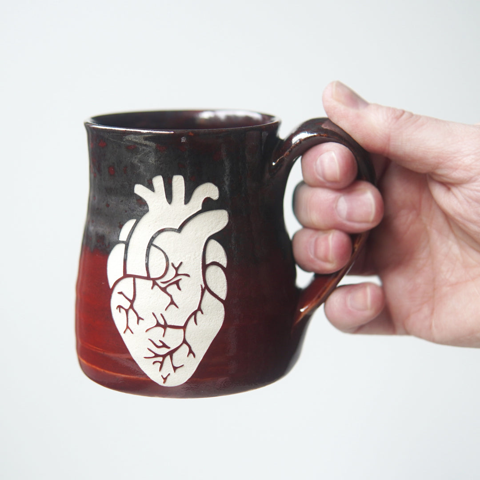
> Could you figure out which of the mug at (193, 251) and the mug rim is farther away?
mug rim
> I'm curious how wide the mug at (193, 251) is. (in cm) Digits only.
10.1
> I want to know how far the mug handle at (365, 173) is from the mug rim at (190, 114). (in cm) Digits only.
8.9
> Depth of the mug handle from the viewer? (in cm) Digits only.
40.5
